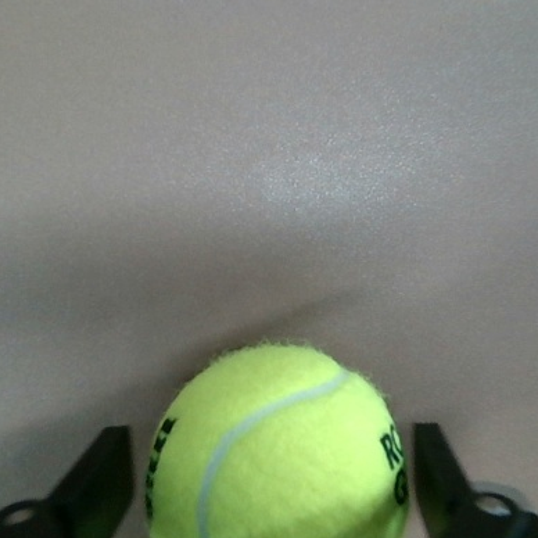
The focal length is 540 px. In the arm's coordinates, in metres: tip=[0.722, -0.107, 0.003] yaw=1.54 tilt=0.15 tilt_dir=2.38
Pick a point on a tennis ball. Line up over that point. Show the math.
Tennis ball: pixel (278, 461)
Spot straight below the gripper: (272, 441)
Error right in the picture ≈ 0.000 m
Error up in the picture ≈ 0.015 m (measured in the arm's xy plane; from this camera angle, the point appears below the landing spot)
Picture right, in the arm's axes = (cos(yaw), sin(yaw)) = (cos(1.54), sin(1.54)) = (0.031, 1.000)
Picture up, in the arm's axes = (-sin(yaw), cos(yaw)) = (-1.000, 0.031)
Move = error right × picture right + error up × picture up = 0.000 × (0.031, 1.000) + 0.015 × (-1.000, 0.031) = (-0.015, 0.000) m
Target = tip + move = (0.722, -0.107) + (-0.015, 0.000) = (0.707, -0.107) m
Length of the move = √((-0.015)² + 0.000²) = 0.015 m
Already lined up (within 0.02 m)? 0.015 < 0.02, so yes
